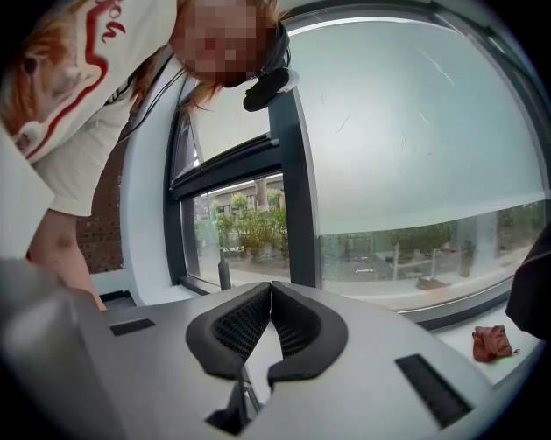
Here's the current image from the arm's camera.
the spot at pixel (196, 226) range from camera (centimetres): 78
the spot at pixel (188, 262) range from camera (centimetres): 86
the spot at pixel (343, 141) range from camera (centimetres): 37
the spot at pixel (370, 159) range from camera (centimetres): 34
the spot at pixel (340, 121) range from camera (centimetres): 36
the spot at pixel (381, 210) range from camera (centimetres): 34
